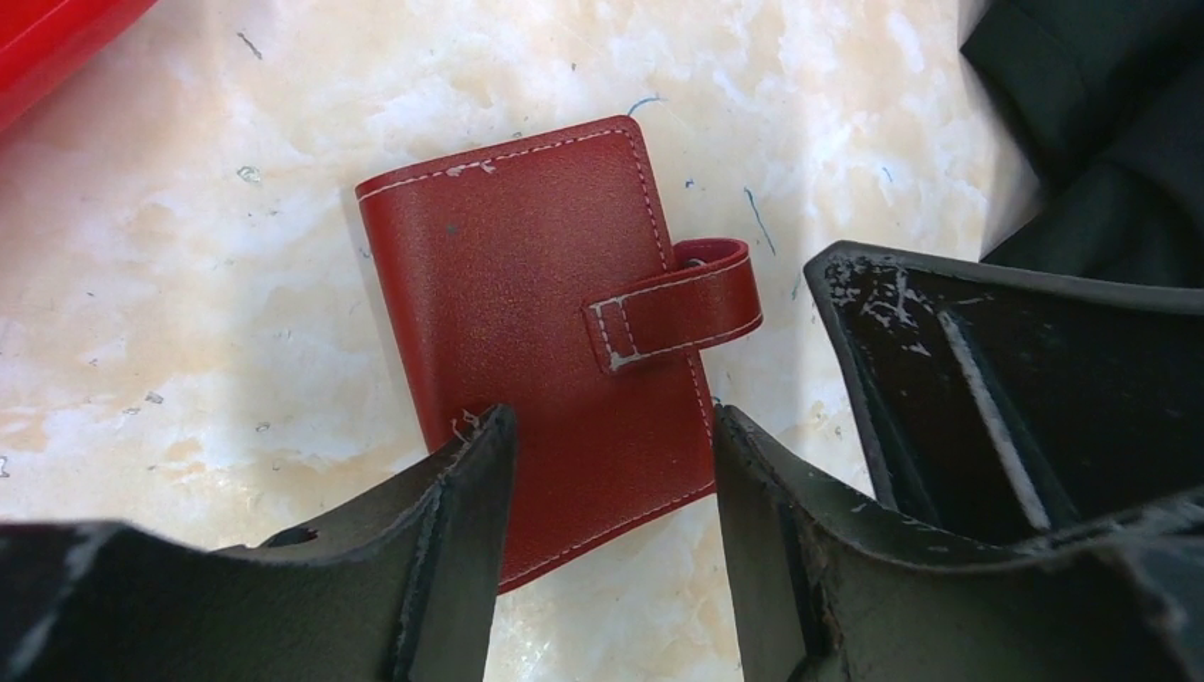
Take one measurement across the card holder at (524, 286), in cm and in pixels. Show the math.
Actual size ~ 10.2 cm
Edge pixels: (527, 139), (639, 526)
Apparent size = sqrt((639 - 527)**2 + (526 - 139)**2) = 403 px
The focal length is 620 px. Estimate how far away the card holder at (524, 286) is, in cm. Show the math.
Depth = focal length * actual size / apparent size = 620 * 10.2 / 403 = 15.7 cm
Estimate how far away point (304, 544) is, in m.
0.066
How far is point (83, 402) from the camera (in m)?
0.129
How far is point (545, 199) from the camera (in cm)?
14.9
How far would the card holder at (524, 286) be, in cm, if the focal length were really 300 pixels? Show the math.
Depth = focal length * actual size / apparent size = 300 * 10.2 / 403 = 7.6 cm
